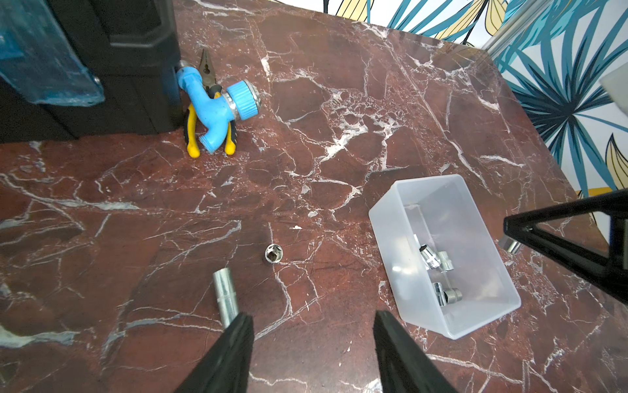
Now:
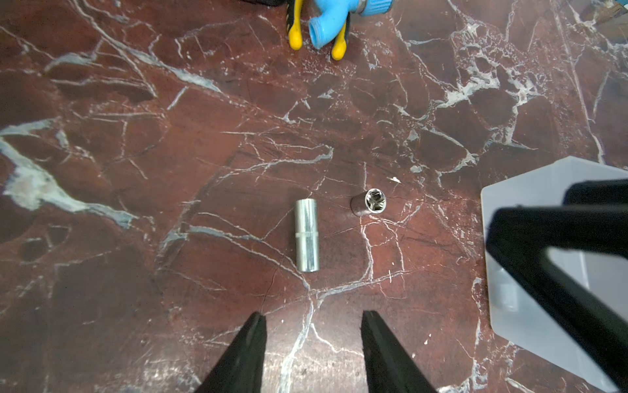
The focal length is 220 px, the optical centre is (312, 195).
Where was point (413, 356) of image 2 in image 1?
[340, 364]
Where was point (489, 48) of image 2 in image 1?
[353, 106]
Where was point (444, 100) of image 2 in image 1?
[326, 155]
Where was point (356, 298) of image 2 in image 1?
[281, 333]
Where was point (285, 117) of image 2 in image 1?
[196, 210]
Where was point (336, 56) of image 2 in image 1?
[229, 152]
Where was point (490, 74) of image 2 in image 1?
[358, 123]
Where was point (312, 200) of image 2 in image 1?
[226, 269]
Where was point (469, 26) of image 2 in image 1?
[334, 94]
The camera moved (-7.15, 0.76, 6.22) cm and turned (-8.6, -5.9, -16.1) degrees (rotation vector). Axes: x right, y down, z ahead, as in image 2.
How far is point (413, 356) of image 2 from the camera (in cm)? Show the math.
Same point in image 1: (340, 364)
Lens distortion: small, but non-square pixels can throw off triangulation
Depth by eye ≈ 17.8 cm
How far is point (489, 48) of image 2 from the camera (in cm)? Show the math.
Same point in image 1: (353, 106)
Lens distortion: small, but non-square pixels can throw off triangulation
Depth by eye ≈ 27.4 cm
